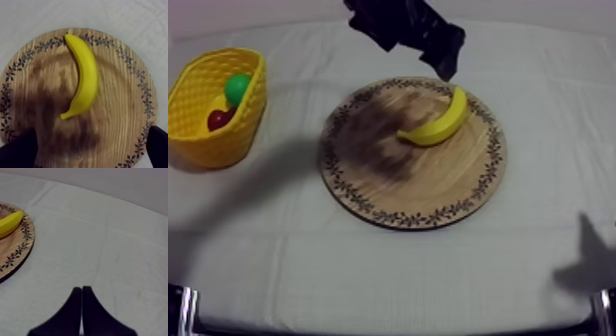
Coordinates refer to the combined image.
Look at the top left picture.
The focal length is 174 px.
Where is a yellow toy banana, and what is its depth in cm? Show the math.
Position in the image: (84, 78)
Opposite edges: (78, 114), (82, 40)
Apparent size = sqrt((82 - 78)^2 + (114 - 40)^2) = 74 px
Real size: about 13.9 cm
Depth = focal length * real size / apparent size = 174 * 13.9 / 74 = 32.7 cm
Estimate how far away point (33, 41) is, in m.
0.329
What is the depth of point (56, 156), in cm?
31.2
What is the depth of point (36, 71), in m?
0.326
